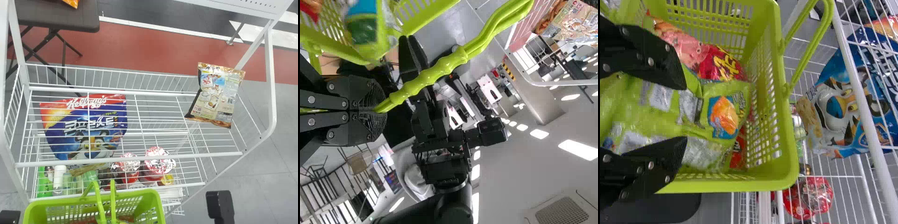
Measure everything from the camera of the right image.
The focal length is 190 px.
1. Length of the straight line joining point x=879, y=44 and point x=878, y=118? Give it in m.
0.150
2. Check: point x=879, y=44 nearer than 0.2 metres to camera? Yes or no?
no
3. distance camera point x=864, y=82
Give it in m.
0.388
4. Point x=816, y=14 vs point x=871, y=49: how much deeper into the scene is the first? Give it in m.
1.656
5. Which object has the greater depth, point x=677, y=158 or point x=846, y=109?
point x=846, y=109
